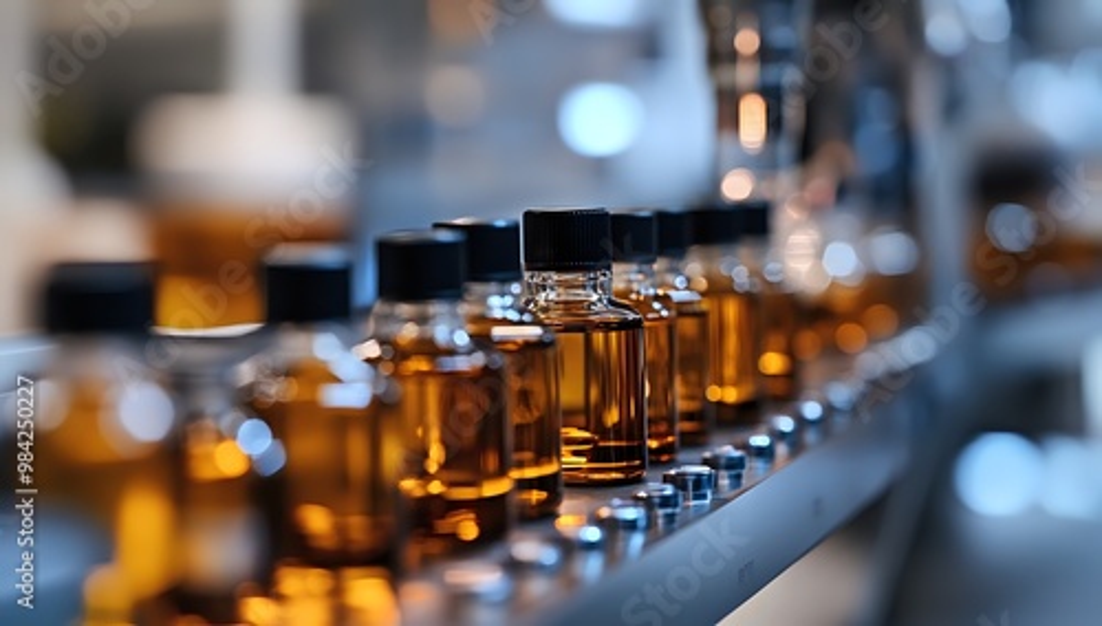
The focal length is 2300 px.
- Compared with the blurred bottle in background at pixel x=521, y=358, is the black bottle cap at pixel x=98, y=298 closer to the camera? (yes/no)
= Yes.
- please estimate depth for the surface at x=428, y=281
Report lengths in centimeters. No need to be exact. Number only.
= 44
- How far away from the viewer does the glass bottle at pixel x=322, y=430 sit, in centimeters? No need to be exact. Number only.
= 42
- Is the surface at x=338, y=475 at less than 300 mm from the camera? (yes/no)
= No.
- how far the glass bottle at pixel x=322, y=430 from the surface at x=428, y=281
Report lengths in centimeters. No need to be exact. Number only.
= 4
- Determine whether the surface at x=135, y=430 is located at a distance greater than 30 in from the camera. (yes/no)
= No.
